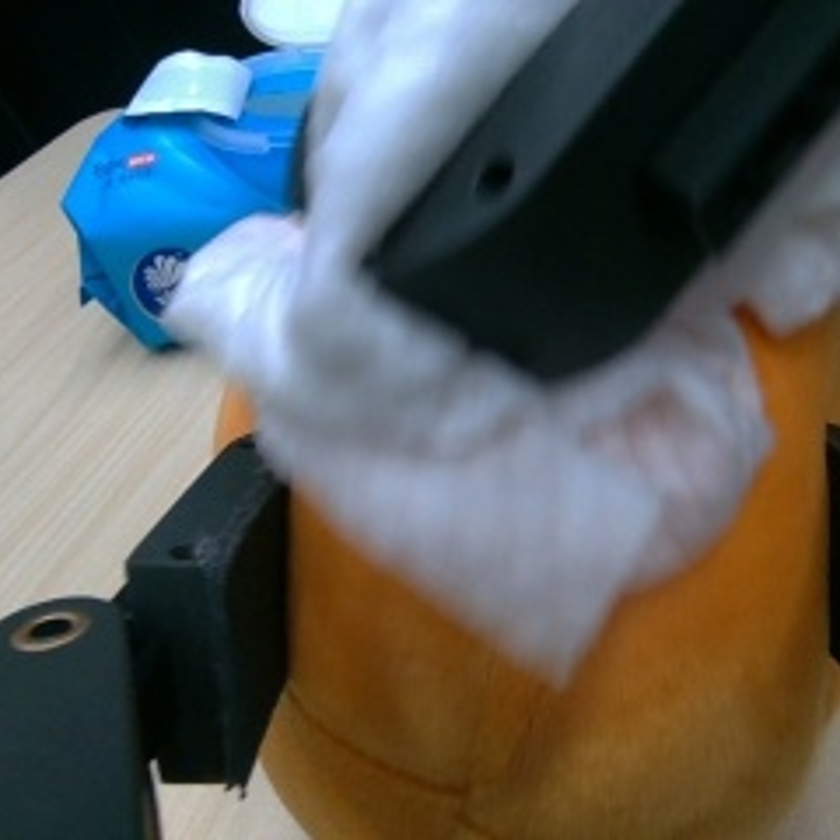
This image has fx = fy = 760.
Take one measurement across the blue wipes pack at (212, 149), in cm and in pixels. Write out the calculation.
Real span: about 13.7 cm
Opposite edges: (83, 303), (297, 49)
Span in the image = sqrt((297 - 83)^2 + (303 - 49)^2) = 332 px
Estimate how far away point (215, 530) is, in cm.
6.9
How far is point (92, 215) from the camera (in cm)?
27.5
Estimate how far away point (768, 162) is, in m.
0.055
